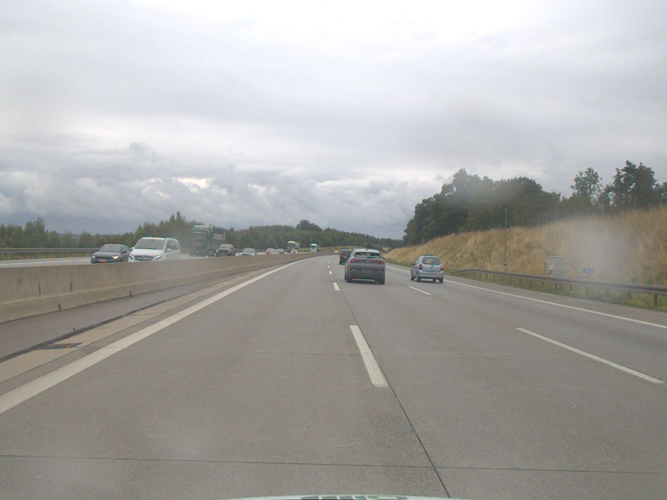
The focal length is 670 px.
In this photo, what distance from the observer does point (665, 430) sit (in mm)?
6013

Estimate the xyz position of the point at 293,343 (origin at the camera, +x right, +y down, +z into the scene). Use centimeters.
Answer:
(-64, 142, 1070)

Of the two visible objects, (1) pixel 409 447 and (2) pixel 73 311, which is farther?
(2) pixel 73 311

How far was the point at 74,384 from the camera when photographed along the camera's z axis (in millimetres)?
7254

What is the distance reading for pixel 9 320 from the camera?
12367 mm

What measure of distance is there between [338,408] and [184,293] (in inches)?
626

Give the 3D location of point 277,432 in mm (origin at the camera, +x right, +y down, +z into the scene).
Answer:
(-472, 1453, 5626)

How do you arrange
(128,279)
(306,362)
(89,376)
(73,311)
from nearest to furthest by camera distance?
1. (89,376)
2. (306,362)
3. (73,311)
4. (128,279)

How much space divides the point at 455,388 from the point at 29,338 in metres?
6.93

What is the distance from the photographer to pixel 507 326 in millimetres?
14322

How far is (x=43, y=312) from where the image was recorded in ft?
45.3

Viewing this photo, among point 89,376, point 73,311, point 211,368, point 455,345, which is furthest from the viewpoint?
point 73,311

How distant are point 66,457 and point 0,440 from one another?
69 cm

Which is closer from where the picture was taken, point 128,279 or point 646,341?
point 646,341

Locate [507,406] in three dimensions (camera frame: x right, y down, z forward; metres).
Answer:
(1.75, 1.51, 6.85)

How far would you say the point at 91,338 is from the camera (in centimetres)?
1094

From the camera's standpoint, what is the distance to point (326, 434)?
550 centimetres

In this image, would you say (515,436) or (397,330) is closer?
(515,436)

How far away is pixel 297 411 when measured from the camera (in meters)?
6.37

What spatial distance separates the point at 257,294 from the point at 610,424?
15921mm

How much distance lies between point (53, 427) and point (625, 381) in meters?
6.55

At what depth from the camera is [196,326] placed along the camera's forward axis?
12.6m

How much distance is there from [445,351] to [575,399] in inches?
133
